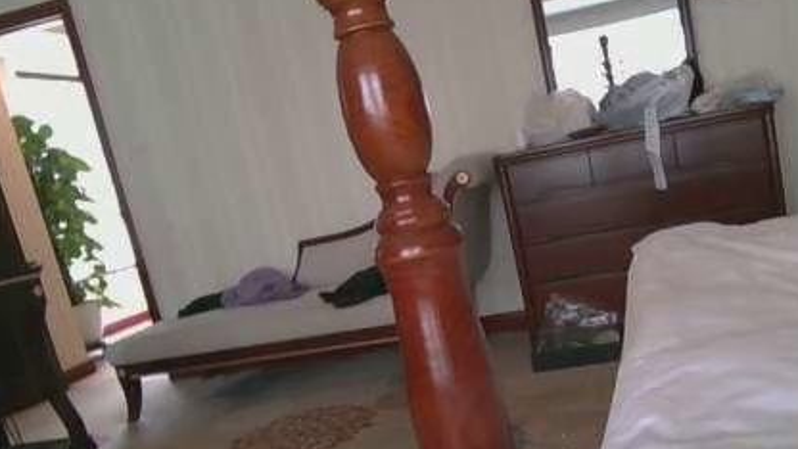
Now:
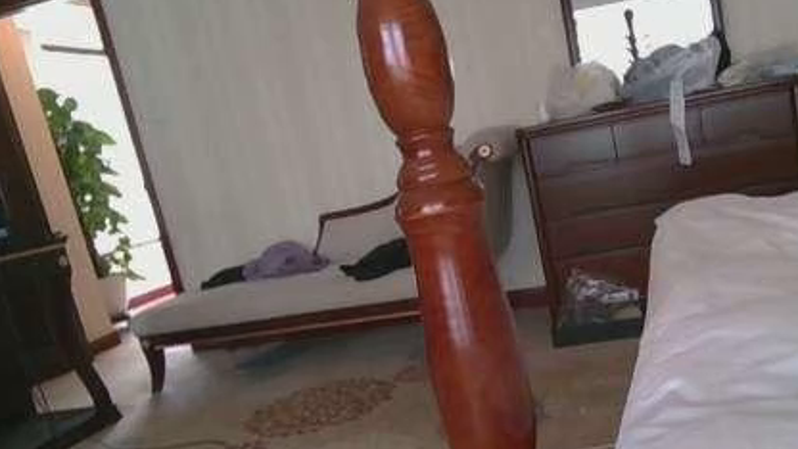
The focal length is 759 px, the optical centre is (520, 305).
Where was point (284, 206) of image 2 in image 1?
[263, 233]
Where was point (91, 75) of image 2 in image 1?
[66, 102]
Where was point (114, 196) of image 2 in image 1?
[89, 223]
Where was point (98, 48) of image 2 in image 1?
[74, 75]
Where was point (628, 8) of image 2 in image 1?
[602, 34]
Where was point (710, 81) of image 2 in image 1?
[684, 108]
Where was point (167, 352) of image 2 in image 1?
[144, 380]
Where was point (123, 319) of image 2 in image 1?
[98, 347]
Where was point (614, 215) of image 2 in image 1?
[592, 240]
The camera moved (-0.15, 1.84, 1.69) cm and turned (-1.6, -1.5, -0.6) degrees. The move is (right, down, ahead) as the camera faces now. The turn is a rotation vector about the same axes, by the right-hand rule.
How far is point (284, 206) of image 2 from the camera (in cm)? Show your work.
In image 1: (263, 233)
Lens distortion: small
Without the rotation = (263, 233) rotated by (1.6, 1.5, 0.6) degrees = (285, 210)
Shift in y = 210 - 206 = 4 px, too small to triangulate
Estimated depth ~ 400.6 cm
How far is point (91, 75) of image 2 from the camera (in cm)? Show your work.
In image 1: (66, 102)
Lens distortion: small
Without the rotation = (66, 102) rotated by (1.6, 1.5, 0.6) degrees = (91, 78)
Shift in y = 78 - 75 = 3 px, too small to triangulate
Estimated depth ~ 426.2 cm
